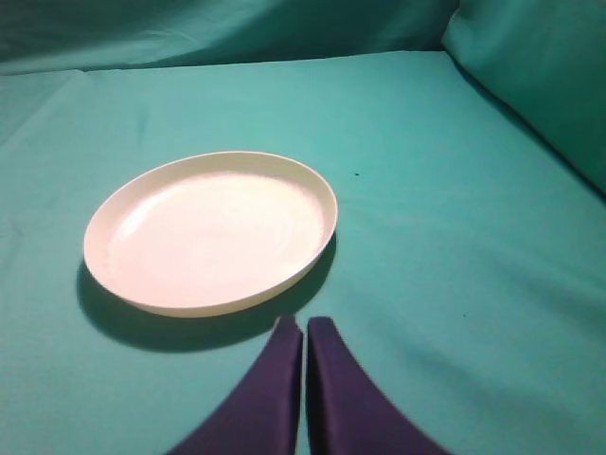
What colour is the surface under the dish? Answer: The surface is a bluish green.
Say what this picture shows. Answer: It shows a shallow oval dish on a plain surface, with two dark gripper fingers at the bottom edge.
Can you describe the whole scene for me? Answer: A pale, oval, shallow dish sits on a flat surface, with a soft shadow around its lower edge. Two dark gripper fingers reach in from the bottom of the picture. The rest of the surface is mostly bare, and the background behind it looks plain.
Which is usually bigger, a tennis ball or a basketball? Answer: A basketball is usually bigger than a tennis ball.
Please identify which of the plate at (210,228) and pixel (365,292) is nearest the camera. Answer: Pixel (365,292).
